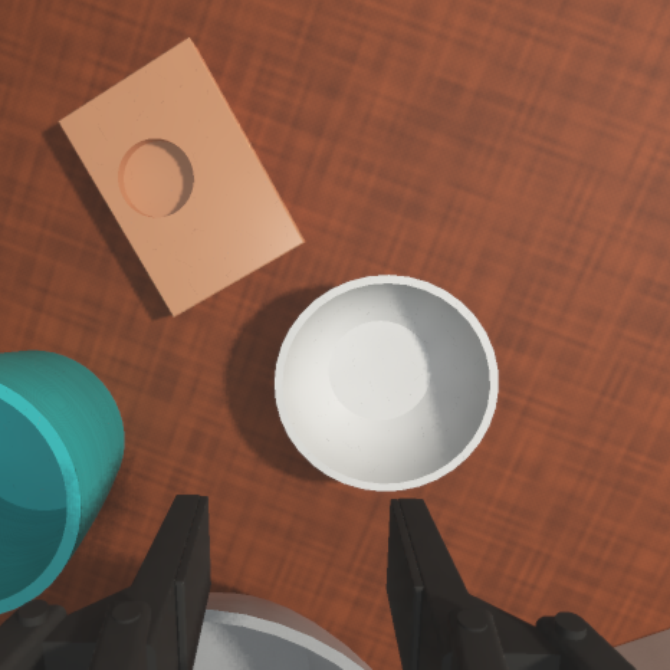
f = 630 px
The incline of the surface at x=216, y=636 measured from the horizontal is 0 deg.
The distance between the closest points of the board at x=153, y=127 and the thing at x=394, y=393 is 2.3 cm.
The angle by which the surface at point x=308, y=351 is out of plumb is 37 deg.
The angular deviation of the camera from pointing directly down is 9 deg.
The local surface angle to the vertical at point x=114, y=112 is 90 deg.
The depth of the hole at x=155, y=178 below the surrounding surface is 0.7 cm.
